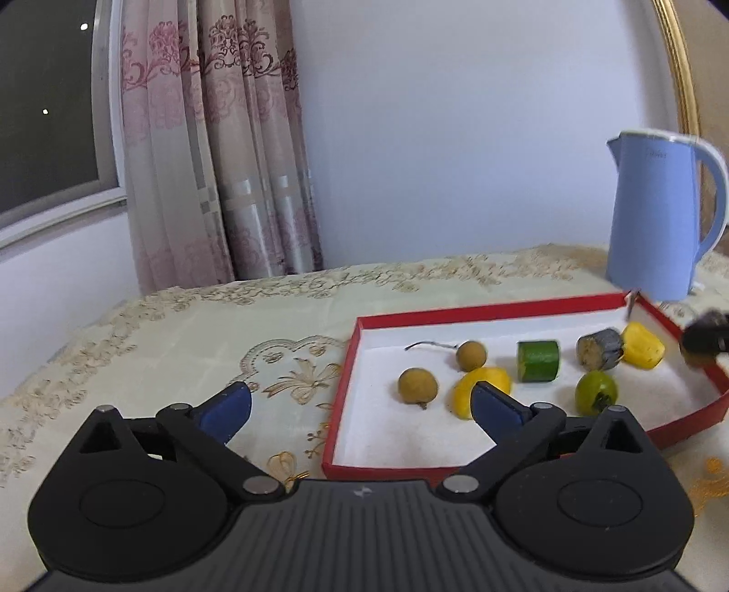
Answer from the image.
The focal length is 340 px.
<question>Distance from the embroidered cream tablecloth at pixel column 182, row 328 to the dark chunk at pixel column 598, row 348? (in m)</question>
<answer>0.503 m</answer>
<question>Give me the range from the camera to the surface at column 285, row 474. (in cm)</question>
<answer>20.8 cm, roughly.</answer>
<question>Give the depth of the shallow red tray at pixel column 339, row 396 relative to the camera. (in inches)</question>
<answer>Looks like 9.3 in.</answer>
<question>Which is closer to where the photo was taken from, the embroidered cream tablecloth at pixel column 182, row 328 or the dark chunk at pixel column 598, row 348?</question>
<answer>The dark chunk is in front.</answer>
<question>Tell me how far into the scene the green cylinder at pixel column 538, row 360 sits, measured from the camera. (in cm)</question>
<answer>I'd say 24.5 cm.</answer>
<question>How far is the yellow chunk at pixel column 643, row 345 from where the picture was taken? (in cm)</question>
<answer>I'd say 23.1 cm.</answer>
